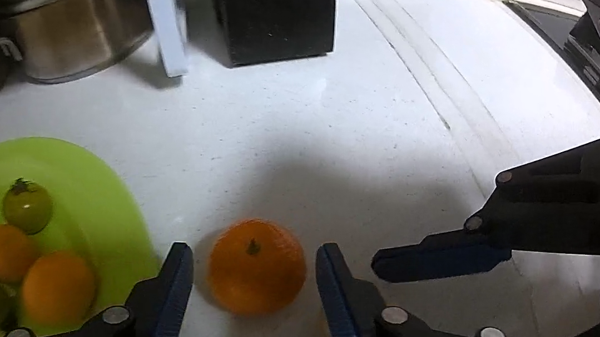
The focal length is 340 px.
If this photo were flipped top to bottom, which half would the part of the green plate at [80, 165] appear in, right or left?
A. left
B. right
A. left
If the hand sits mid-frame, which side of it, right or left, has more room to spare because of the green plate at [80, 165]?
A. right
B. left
A. right
